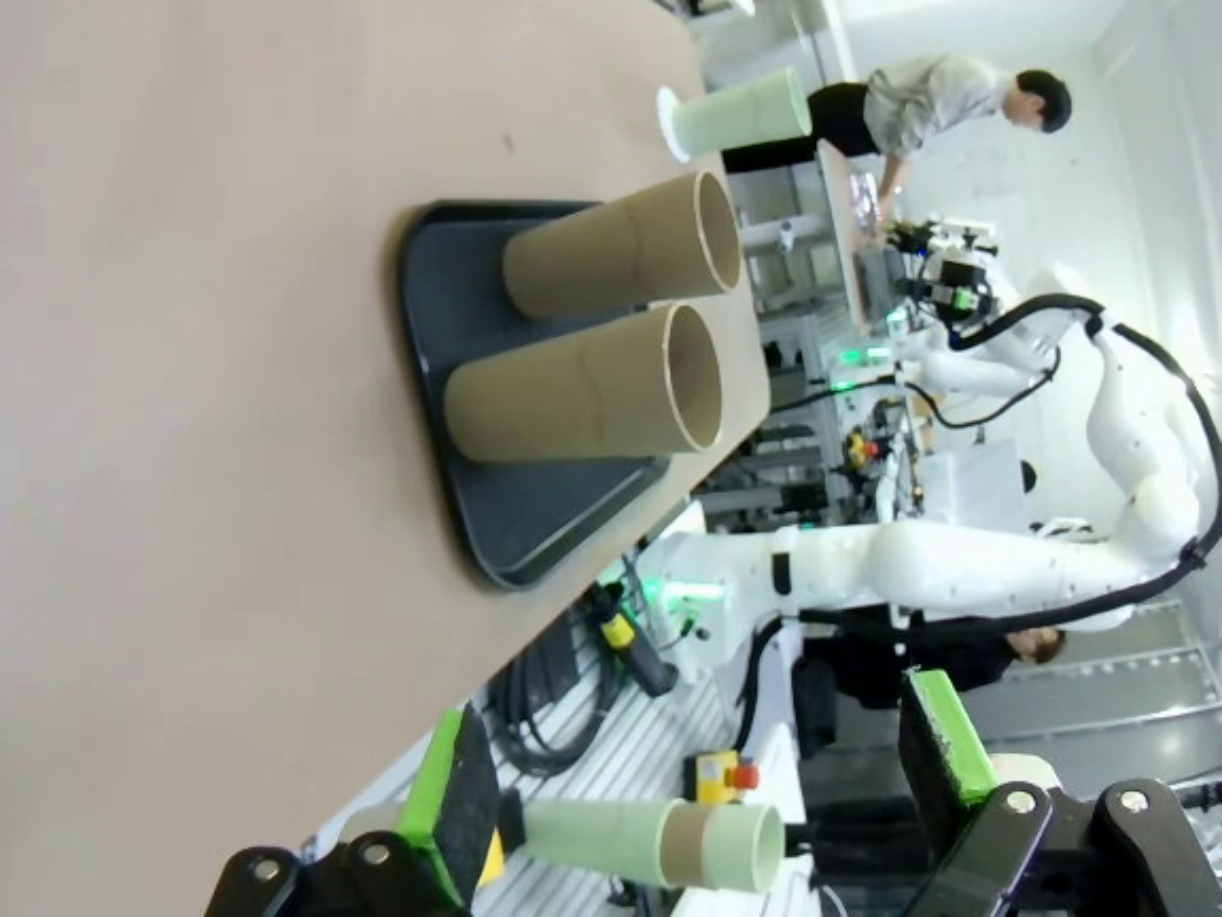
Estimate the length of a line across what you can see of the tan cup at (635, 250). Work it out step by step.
Real size ≈ 16.9 cm
Edges: (506, 283), (734, 226)
Size in the image = sqrt((734 - 506)^2 + (283 - 226)^2) = 235 px
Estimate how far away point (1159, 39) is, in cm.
322.6
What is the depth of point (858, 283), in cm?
221.0
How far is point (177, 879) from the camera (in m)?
0.247
